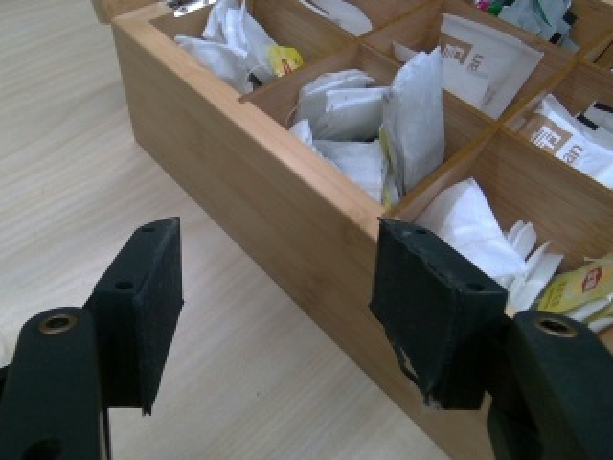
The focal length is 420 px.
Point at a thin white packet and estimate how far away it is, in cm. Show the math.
Location: (489, 62)
Opposite edges: (440, 43), (519, 86)
Span in the image = √((519 − 440)² + (86 − 43)²) = 90 px
Actual span ≈ 4.4 cm
Distance from the camera = focal length × actual span / span in the image = 420 × 4.4 / 90 = 20.5 cm
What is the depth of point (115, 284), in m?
0.075
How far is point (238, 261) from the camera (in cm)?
20.5
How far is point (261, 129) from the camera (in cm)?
15.1
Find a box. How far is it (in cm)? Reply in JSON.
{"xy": [292, 209], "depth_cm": 15.4}
